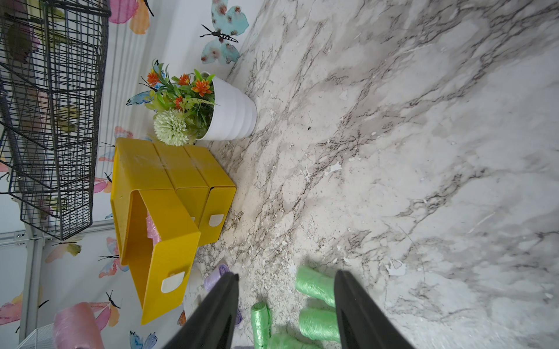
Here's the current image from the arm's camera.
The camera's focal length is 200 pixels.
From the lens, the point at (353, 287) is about 2.9 inches away.
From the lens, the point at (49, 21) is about 12.9 inches away.
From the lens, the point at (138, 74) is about 18.0 inches away.
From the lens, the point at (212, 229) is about 20.8 inches away.
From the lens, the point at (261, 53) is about 17.8 inches away.
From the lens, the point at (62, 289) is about 25.9 inches away.
